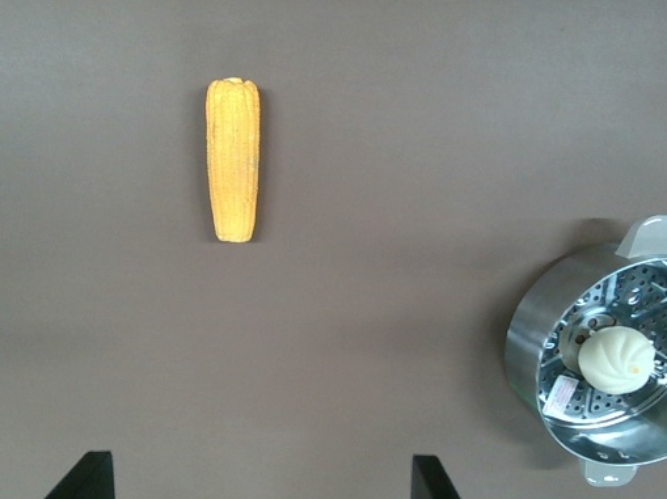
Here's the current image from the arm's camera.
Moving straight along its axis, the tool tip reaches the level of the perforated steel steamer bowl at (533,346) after 36.0 cm.
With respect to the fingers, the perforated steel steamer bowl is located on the right.
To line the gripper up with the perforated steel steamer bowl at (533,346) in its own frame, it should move 25.9 cm to the right and 5.0 cm down.
